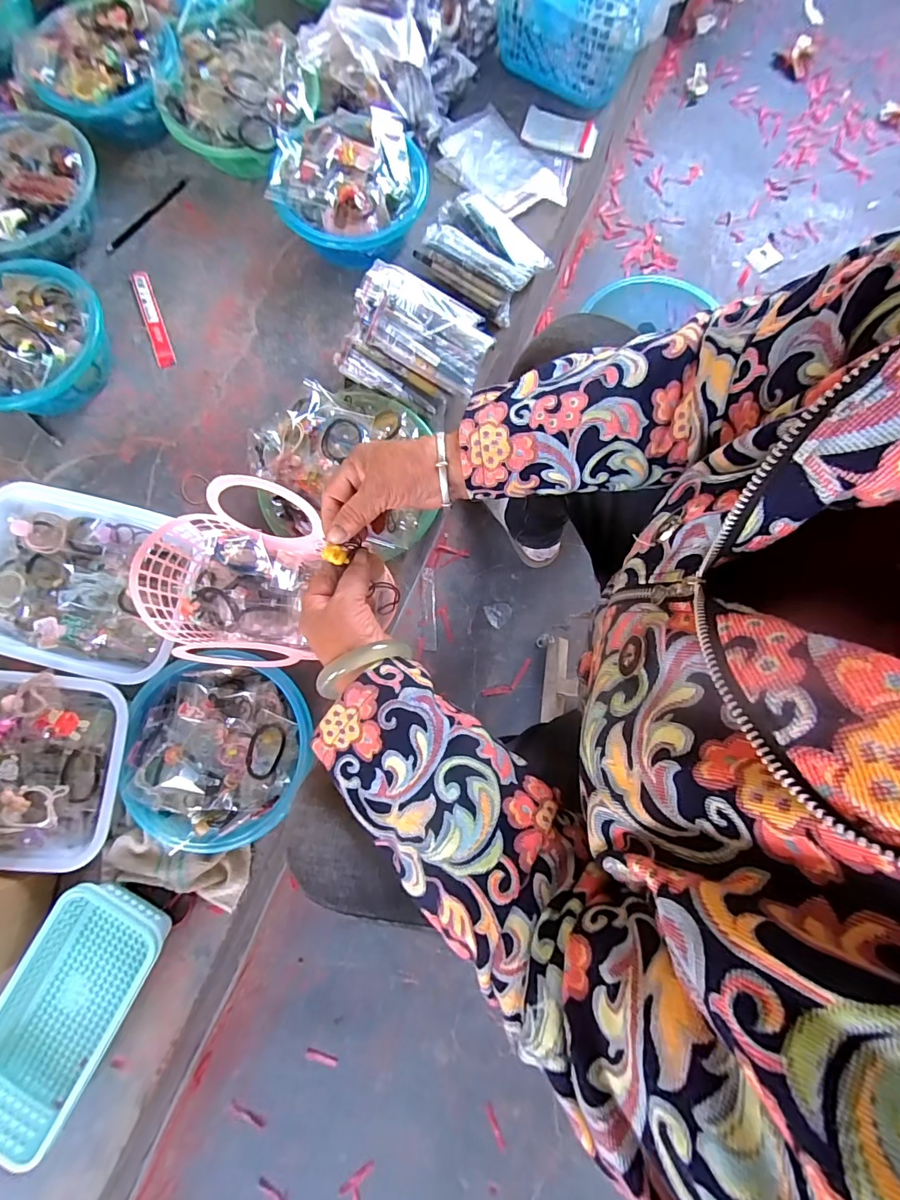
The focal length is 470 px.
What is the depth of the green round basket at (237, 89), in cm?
73.9
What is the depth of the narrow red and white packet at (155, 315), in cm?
72.0
